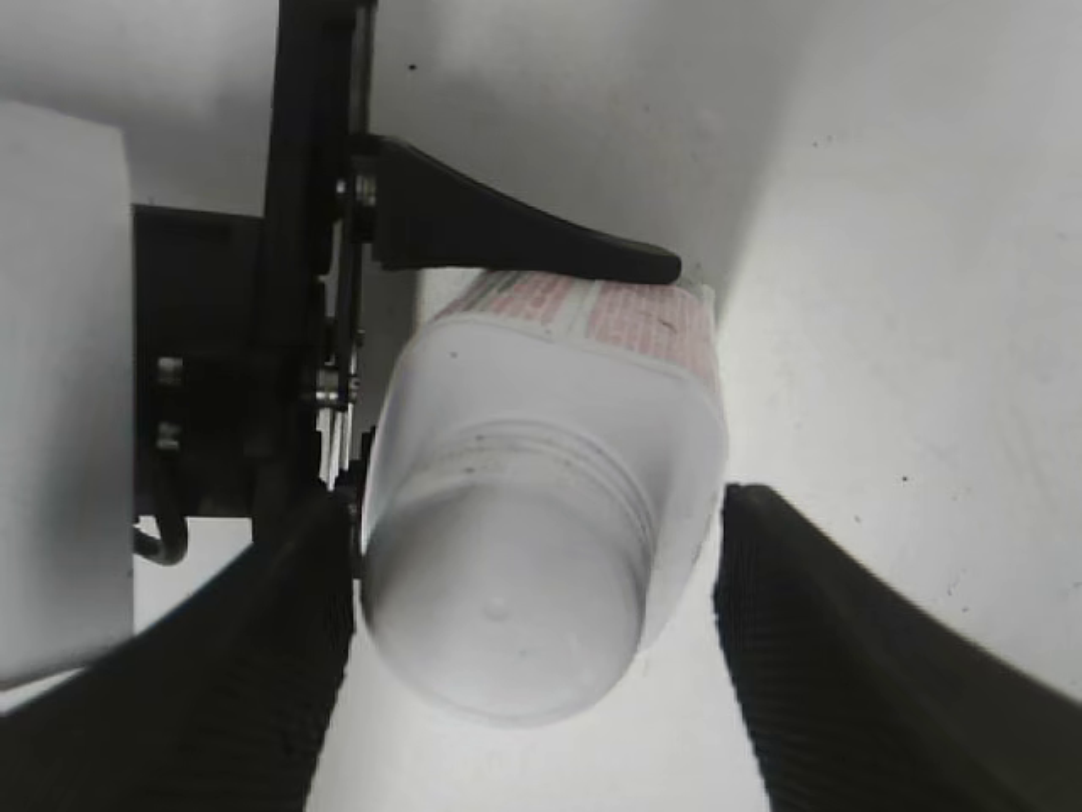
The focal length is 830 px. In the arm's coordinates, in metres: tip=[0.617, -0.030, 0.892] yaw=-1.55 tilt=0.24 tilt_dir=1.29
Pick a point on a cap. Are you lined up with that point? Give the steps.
Cap: pixel (502, 619)
Spot straight below the gripper: (537, 549)
Error right in the picture ~ -0.002 m
Error up in the picture ~ -0.003 m
Picture right, in the arm's axes = (cos(yaw), sin(yaw)) = (cos(-1.55), sin(-1.55)) = (0.021, -1.000)
Picture up, in the arm's axes = (-sin(yaw), cos(yaw)) = (1.000, 0.021)
Move = error right * picture right + error up * picture up = -0.002 * (0.021, -1.000) + (-0.003) * (1.000, 0.021) = (-0.003, 0.002) m
New position = tip + move = (0.617, -0.030) + (-0.003, 0.002) = (0.614, -0.028) m
Length of the move = sqrt((-0.003)**2 + 0.002**2) = 0.004 m
Lined up (within 0.02 m)? 0.004 < 0.02, so yes
